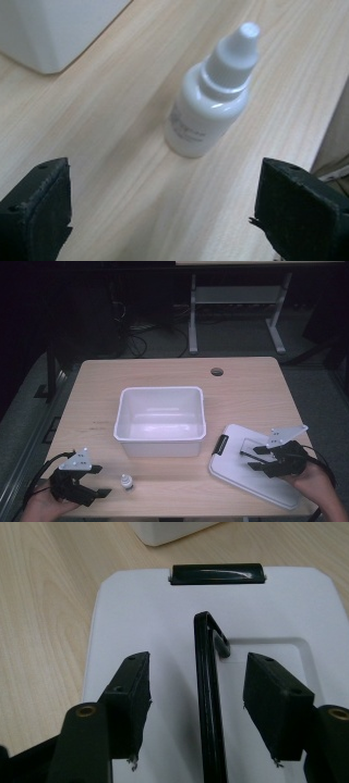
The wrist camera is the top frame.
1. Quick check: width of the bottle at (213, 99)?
Close to 2.9 cm.
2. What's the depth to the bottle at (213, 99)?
It's roughly 11.9 cm from the lens.
